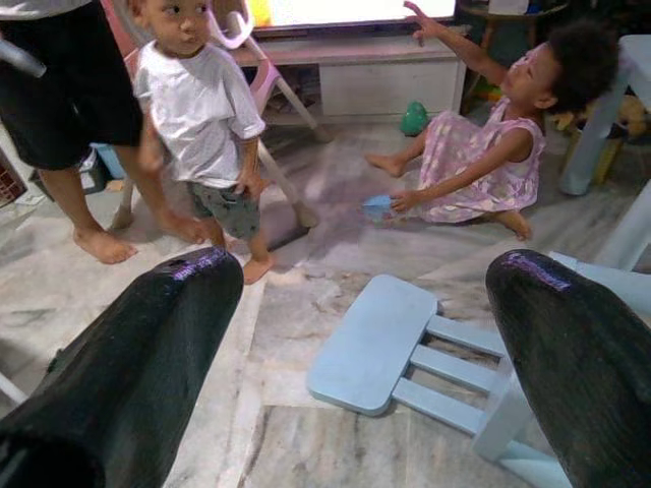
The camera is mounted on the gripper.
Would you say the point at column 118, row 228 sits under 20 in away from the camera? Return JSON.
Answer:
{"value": false}
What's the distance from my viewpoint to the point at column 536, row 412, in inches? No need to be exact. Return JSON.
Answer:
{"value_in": 3}
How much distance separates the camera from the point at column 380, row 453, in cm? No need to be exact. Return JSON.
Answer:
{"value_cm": 80}
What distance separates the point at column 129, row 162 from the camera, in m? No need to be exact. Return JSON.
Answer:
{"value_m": 1.14}
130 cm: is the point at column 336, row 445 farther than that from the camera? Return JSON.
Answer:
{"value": false}
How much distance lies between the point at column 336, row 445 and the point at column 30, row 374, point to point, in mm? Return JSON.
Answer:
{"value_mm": 751}
